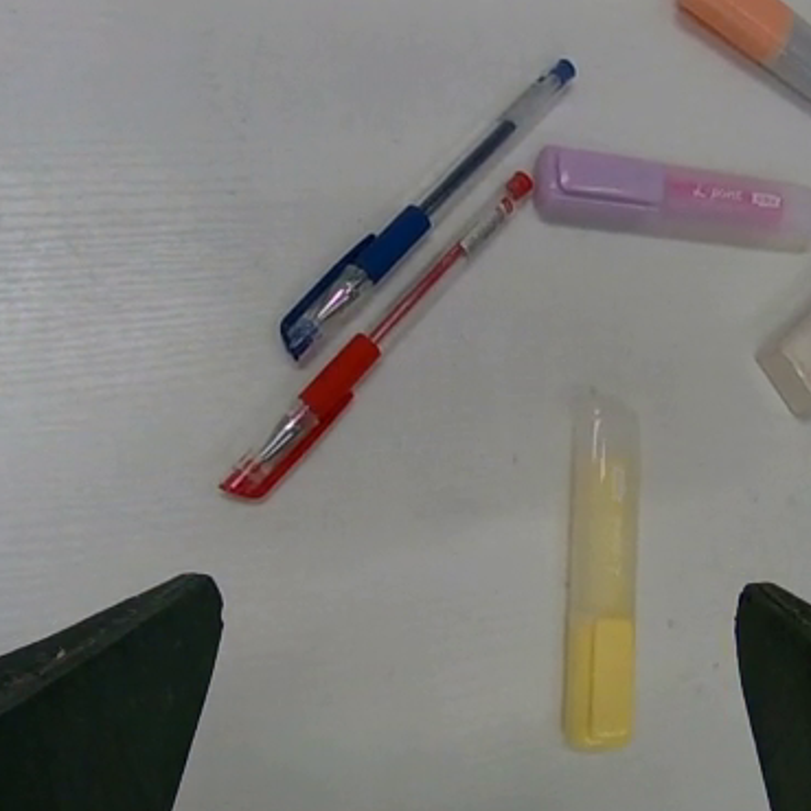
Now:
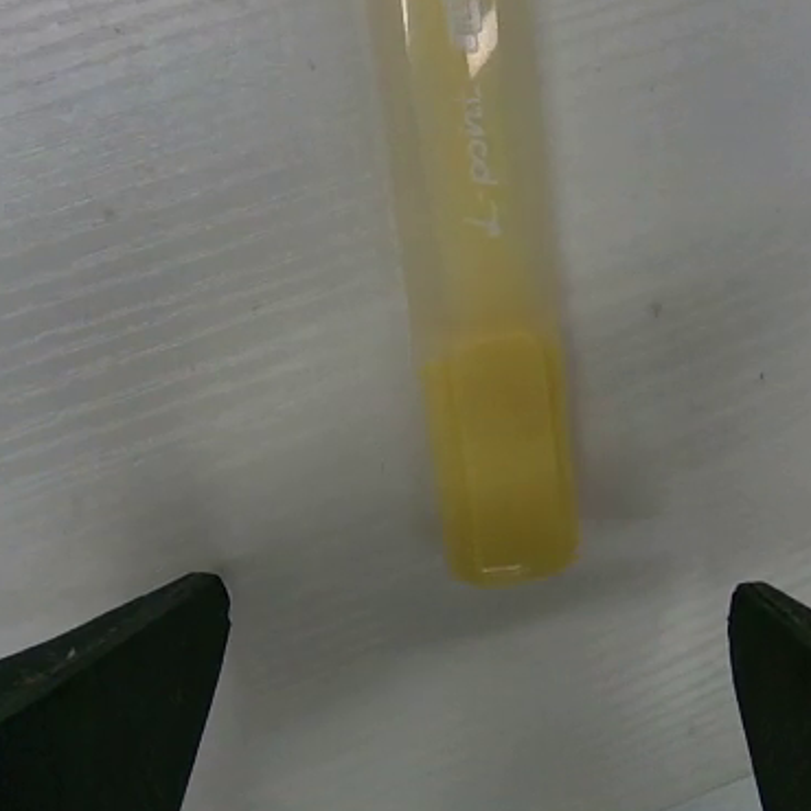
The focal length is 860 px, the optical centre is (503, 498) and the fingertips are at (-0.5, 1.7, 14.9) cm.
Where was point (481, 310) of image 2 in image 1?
[608, 607]
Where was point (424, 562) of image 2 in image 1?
[552, 736]
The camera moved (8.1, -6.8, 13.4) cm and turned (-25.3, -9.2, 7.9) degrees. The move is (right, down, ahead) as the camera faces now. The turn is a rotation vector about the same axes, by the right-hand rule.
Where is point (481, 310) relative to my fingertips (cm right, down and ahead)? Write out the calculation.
Match in image 1: (608, 607)
Lens distortion: small
Corrected for the turn = (608, 607) rotated by (25.3, 9.2, -7.9) degrees = (750, 187)
Shift in x = 750 - 481 = 269 px
Pixels from centre = 750 - 503 = 247 px
Depth = (focal length * move right - pixels from centre * move ahead) / shift = (860 * 8.1 - 247 * 13.4) / 269 = (6966 - 3309.8) / 269 = 3656.2 / 269 = 13.6 cm
Right of the camera = (x - centre x) * depth / focal length = (481 - 503) * 13.6 / 860 = -0.3 cm
Down from the camera = (y - centre y) * depth / focal length = (310 - 498) * 13.6 / 860 = -3.0 cm
Offset = (right, down, depth) - fingertips = (-0.3, -3.0, 13.6) - (-0.5, 1.7, 14.9) = (0.2, -4.7, -1.3) cm
Between the fingers? no
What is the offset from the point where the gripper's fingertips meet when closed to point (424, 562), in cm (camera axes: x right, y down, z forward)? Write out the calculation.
Match in image 1: (552, 736)
Lens distortion: small
Corrected for the turn = (552, 736) rotated by (25.3, 9.2, -7.9) degrees = (699, 331)
Shift in x = 699 - 424 = 275 px
Pixels from centre = 699 - 503 = 196 px
Depth = (focal length * move right - pixels from centre * move ahead) / shift = (860 * 8.1 - 196 * 13.4) / 275 = (6966 - 2626.4) / 275 = 4339.6 / 275 = 15.8 cm
Right of the camera = (x - centre x) * depth / focal length = (424 - 503) * 15.8 / 860 = -1.5 cm
Down from the camera = (y - centre y) * depth / focal length = (562 - 498) * 15.8 / 860 = 1.2 cm
Offset = (right, down, depth) - fingertips = (-1.5, 1.2, 15.8) - (-0.5, 1.7, 14.9) = (-1.0, -0.5, 0.9) cm
Between the fingers? maybe
